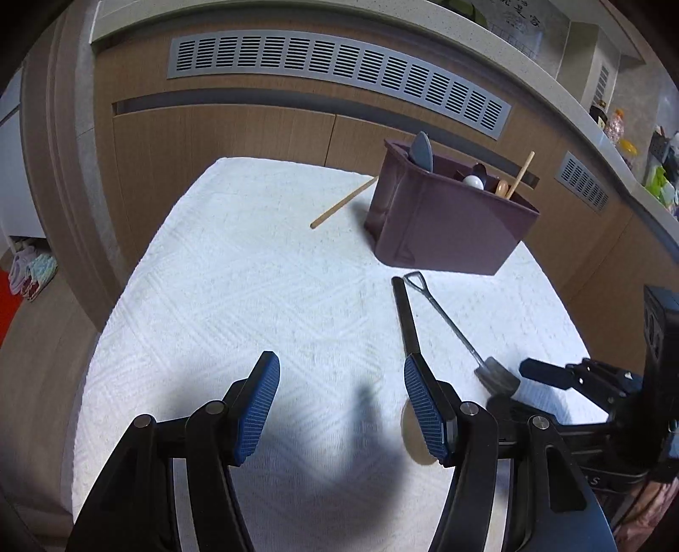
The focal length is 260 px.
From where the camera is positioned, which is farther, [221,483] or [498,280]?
[498,280]

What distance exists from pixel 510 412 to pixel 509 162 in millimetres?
475

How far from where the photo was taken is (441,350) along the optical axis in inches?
7.82

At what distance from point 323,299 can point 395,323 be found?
0.061 meters

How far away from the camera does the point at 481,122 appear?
1.118ft

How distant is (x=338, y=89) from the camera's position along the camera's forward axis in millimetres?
315

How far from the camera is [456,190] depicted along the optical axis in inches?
7.69

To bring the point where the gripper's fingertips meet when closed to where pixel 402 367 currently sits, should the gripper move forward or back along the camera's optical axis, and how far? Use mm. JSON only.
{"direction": "forward", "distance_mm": 49}

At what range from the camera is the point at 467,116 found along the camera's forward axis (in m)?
0.336

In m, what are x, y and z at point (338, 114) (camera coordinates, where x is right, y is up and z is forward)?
(-0.003, 0.278, 0.354)

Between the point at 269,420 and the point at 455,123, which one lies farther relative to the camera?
the point at 455,123

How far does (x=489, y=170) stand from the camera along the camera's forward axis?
1.339 ft

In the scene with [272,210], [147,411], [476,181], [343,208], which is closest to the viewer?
[147,411]

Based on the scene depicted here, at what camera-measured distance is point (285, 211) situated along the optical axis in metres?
0.283

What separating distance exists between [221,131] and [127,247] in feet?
1.340

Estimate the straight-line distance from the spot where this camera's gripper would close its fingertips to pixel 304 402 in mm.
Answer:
45

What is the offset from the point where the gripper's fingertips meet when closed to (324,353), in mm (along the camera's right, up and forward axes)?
(-10, -11, 44)

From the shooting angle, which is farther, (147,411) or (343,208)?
(343,208)

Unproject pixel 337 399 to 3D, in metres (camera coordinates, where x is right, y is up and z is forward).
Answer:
(-0.002, -0.071, 0.154)

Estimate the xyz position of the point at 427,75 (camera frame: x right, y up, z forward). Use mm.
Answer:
(136, 330, 291)

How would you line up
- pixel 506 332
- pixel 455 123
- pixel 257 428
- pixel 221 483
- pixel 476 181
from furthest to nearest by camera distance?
pixel 455 123, pixel 506 332, pixel 476 181, pixel 257 428, pixel 221 483

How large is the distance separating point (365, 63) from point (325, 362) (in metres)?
0.403

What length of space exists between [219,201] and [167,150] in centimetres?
25.1

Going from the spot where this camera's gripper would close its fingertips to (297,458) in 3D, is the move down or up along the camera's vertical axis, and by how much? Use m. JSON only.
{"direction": "down", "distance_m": 0.061}

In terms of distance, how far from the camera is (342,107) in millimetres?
344

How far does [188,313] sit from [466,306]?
25.2cm

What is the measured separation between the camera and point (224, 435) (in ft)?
0.213
